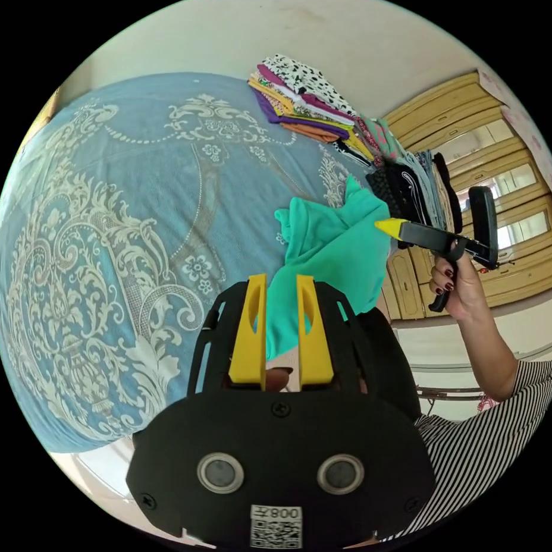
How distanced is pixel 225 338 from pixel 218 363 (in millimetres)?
13

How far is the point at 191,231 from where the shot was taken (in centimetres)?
22.5

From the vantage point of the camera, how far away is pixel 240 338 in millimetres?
76

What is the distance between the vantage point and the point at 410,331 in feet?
4.194

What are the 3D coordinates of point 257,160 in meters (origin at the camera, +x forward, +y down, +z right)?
(0.321, -0.255, -0.042)

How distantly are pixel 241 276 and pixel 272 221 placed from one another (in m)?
0.122

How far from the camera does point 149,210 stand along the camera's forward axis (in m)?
0.198

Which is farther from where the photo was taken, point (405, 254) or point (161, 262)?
point (405, 254)

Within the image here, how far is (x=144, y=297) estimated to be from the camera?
17.5 centimetres

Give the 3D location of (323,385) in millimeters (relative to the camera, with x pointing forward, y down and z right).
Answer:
(59, 45, 20)

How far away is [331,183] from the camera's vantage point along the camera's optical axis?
1.466ft

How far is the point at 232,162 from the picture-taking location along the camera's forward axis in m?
0.289

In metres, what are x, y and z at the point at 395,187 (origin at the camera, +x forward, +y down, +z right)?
(0.564, -0.398, 0.525)

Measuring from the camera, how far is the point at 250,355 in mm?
69

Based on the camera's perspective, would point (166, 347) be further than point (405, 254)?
No

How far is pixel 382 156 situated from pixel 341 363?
1176 mm

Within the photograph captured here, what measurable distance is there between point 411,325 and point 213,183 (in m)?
1.898

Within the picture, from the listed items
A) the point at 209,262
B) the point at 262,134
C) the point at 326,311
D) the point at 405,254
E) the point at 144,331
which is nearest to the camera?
the point at 326,311

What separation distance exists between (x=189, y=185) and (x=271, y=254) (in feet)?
0.605

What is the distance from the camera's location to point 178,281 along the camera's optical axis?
7.94 inches

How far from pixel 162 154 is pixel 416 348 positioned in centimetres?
215.8

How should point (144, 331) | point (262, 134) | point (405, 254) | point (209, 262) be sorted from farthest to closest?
point (405, 254), point (262, 134), point (209, 262), point (144, 331)

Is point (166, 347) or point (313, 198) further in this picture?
point (313, 198)
